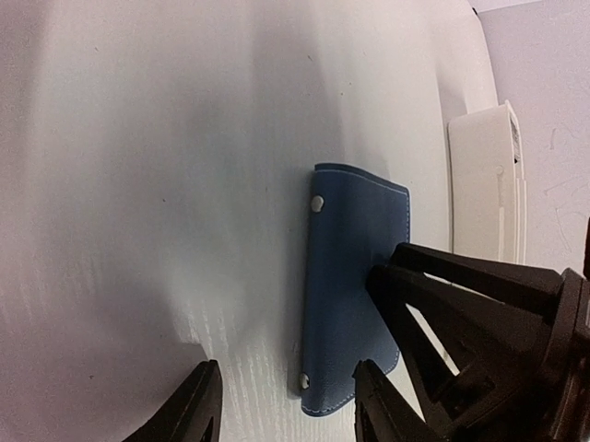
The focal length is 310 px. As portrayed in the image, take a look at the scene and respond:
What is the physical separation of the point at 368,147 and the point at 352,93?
0.097ft

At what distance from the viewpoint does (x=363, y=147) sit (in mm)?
156

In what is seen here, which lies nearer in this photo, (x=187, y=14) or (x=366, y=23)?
(x=187, y=14)

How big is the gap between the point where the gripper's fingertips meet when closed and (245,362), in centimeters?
2.0

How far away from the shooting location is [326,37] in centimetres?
13.8

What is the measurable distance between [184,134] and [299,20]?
81mm

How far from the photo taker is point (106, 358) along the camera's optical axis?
0.240 feet

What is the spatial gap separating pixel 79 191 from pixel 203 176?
39 mm

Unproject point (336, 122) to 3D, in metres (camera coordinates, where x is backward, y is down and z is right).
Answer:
(-0.141, -0.044, 0.024)

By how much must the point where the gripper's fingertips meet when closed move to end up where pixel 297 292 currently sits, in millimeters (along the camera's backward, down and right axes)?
(-31, -22, 5)

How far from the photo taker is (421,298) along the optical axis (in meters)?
0.109

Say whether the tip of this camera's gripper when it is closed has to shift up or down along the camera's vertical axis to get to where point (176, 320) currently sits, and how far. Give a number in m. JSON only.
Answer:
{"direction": "up", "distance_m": 0.020}

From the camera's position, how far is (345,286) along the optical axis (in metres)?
0.124

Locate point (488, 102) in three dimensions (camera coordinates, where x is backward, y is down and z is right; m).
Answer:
(-0.423, -0.186, 0.333)

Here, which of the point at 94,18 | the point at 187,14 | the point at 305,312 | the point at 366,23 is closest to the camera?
the point at 94,18

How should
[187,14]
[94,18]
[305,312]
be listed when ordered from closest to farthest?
[94,18] < [187,14] < [305,312]

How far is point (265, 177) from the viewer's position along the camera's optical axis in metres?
0.113

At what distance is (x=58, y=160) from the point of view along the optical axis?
66mm

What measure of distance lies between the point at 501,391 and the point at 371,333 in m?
0.073

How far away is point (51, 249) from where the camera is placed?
65 millimetres

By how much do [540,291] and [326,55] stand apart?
0.455 ft

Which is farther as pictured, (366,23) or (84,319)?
(366,23)

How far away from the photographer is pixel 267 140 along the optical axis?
11.3 cm

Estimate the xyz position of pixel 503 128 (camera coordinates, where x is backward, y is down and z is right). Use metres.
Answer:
(-0.208, -0.071, 0.177)

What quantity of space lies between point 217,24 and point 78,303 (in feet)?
0.330

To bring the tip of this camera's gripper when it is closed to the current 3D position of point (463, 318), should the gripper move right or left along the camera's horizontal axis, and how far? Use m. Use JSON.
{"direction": "right", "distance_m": 0.059}

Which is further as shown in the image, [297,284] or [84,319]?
[297,284]
